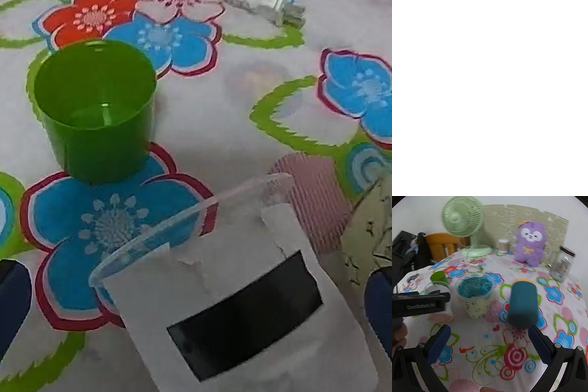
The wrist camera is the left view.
How far away does the paper-wrapped cup at (244, 340) sit from the point where this was shot?
3.9 inches
At what distance from the camera does the green cup at (94, 112) appear?
7.5 inches
Can you tell how far pixel (104, 204) is from the camera?
7.1 inches
Looking at this photo, is pixel (285, 290) or pixel (304, 34) farther from where the picture was taken?
Pixel (304, 34)
Please tell me the depth of pixel (47, 52) as seen from the camera.
8.7 inches
How far away does pixel (20, 71) sit from the point where this was shot?
8.4 inches
Compared with pixel (100, 389), is pixel (75, 232) farther from the camera? (Y/N)
Y
